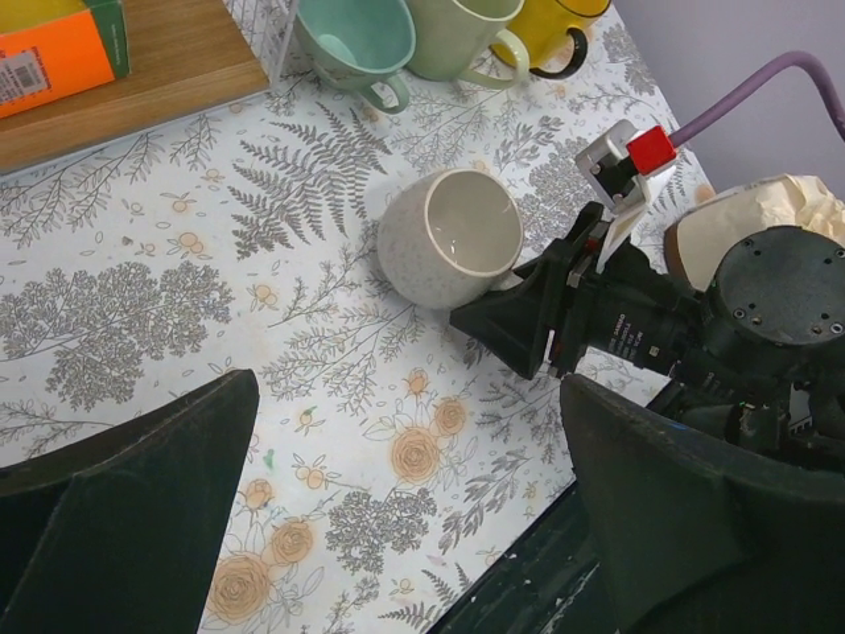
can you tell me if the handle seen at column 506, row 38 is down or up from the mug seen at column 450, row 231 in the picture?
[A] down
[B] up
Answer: B
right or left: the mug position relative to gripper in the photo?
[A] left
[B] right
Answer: B
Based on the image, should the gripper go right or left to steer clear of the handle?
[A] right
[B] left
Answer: B
